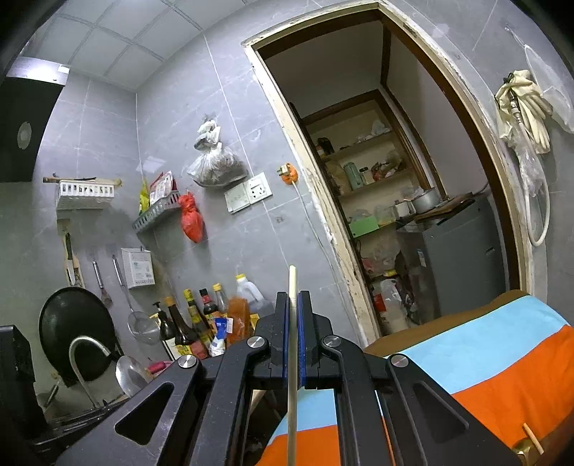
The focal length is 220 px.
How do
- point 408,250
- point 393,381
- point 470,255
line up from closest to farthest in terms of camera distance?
point 393,381 → point 470,255 → point 408,250

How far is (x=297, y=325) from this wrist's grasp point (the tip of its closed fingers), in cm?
3.0

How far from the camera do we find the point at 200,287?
2.780 feet

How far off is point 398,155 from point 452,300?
1429 millimetres

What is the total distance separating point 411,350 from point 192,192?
0.888m

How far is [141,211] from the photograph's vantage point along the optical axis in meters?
0.781

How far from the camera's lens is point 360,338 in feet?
2.225

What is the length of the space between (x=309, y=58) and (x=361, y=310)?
1751 mm

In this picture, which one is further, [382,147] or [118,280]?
[382,147]

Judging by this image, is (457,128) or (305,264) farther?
(457,128)

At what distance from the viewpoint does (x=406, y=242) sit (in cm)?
120.2

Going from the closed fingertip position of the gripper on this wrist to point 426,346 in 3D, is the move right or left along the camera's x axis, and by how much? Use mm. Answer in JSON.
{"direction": "right", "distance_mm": 253}

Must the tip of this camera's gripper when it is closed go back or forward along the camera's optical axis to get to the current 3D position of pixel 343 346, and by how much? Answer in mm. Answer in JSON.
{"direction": "back", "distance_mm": 52}

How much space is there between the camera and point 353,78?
5.135ft

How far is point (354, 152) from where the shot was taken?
1900 millimetres

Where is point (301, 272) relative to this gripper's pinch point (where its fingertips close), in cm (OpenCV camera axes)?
(4.2, 6.6, 58.7)

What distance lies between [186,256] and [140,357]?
471 millimetres

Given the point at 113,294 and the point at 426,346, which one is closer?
the point at 426,346

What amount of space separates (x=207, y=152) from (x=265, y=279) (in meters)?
0.498

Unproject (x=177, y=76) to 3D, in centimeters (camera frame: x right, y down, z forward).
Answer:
(-60.2, -89.6, 82.5)

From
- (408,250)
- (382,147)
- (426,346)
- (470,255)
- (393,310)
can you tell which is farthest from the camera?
(382,147)

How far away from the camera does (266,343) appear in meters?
0.082

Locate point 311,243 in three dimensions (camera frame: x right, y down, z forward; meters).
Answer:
(0.074, 0.006, 0.700)

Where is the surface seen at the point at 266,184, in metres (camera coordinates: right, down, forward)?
(-0.073, -0.192, 0.718)

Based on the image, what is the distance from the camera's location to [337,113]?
1803 mm

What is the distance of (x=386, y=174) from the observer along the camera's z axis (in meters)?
1.778

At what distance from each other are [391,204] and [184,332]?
187.5cm
